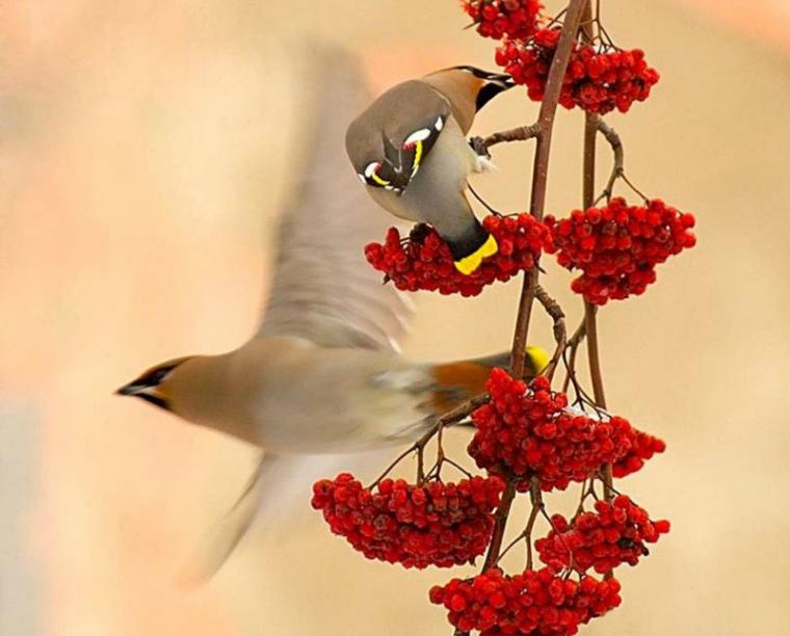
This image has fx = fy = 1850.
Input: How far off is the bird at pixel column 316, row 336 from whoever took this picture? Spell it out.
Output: seventy-seven centimetres
